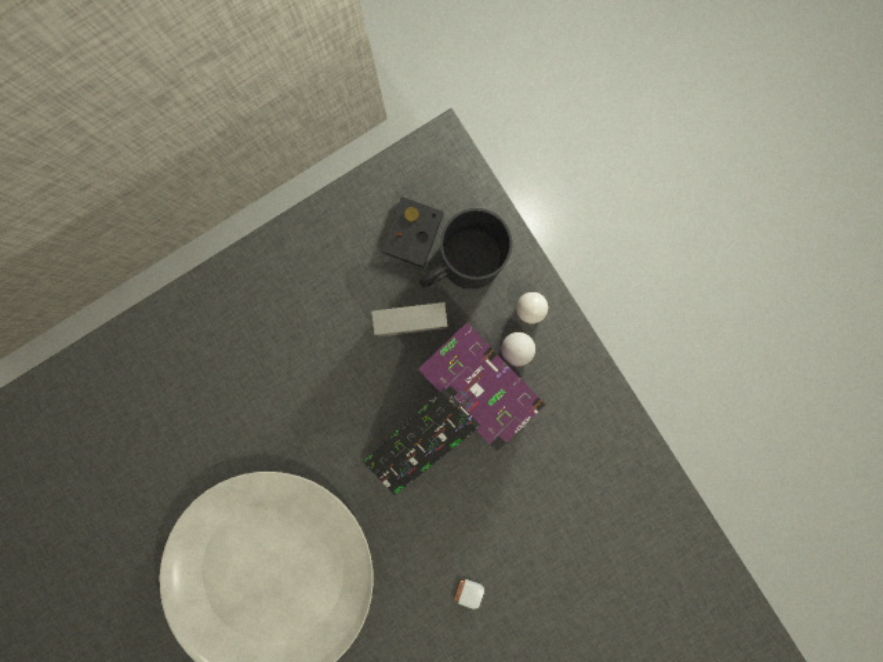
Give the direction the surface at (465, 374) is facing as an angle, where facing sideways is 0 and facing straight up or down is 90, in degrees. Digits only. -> 90
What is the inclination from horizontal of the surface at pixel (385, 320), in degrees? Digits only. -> 0
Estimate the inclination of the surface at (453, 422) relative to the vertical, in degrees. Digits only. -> 61
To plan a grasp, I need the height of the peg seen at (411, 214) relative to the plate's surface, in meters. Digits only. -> 0.007
